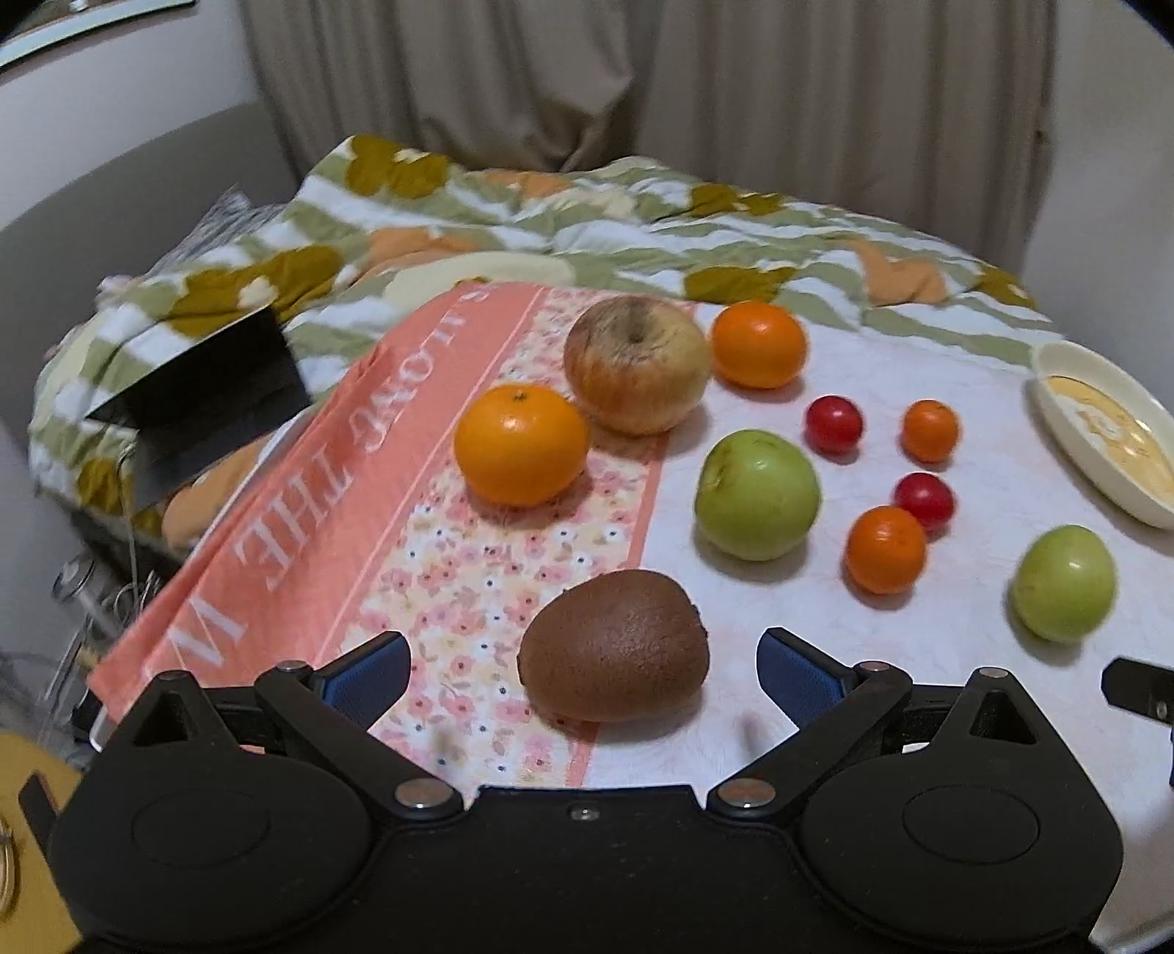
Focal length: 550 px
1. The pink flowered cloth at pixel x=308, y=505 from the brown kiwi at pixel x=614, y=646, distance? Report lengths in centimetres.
approx 15.9 centimetres
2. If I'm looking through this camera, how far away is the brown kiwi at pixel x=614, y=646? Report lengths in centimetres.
Close to 16.7 centimetres.
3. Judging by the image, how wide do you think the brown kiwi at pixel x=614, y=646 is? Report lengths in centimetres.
6.3 centimetres, roughly.
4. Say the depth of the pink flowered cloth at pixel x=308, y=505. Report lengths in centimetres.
That's 23.3 centimetres.
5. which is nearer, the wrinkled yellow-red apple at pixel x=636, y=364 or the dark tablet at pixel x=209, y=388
The wrinkled yellow-red apple, by the look of it.
